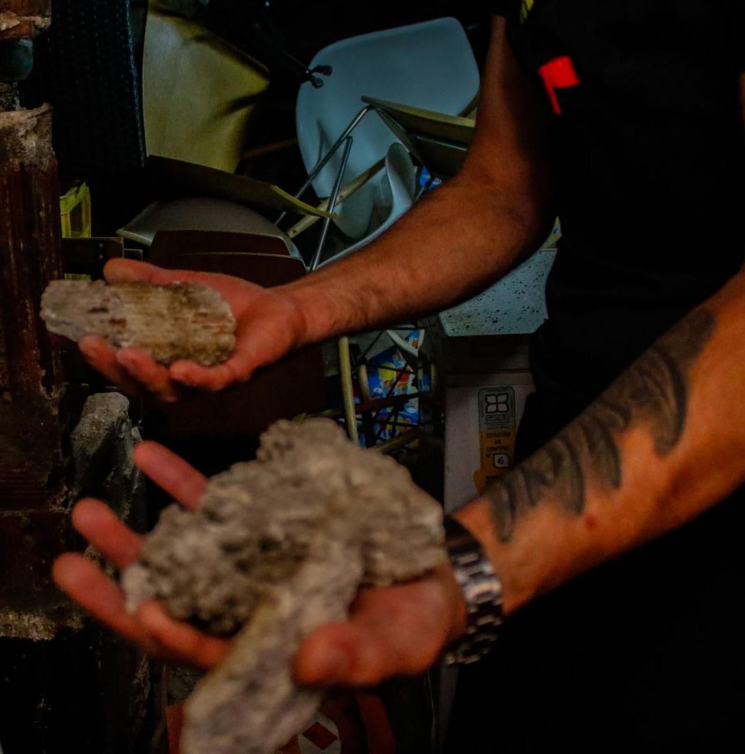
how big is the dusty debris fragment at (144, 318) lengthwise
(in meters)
0.135 meters.
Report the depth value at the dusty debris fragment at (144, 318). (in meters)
0.782 meters.
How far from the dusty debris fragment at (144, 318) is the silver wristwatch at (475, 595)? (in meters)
0.319 meters.
